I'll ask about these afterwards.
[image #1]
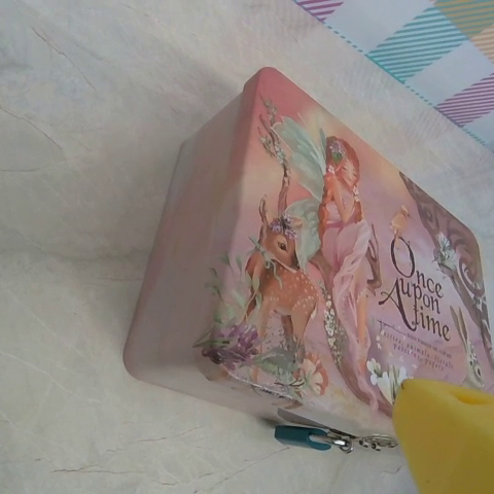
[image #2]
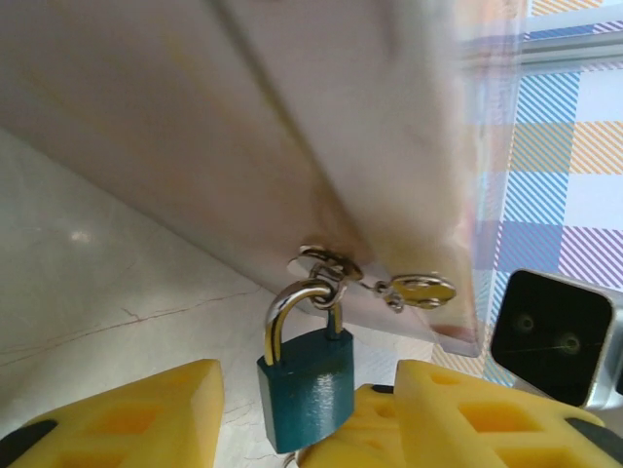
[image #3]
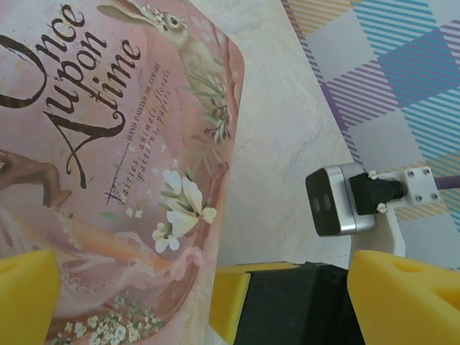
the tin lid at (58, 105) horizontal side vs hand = left
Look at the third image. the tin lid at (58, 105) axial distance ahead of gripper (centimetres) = 5
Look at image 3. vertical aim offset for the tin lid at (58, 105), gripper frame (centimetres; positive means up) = 3
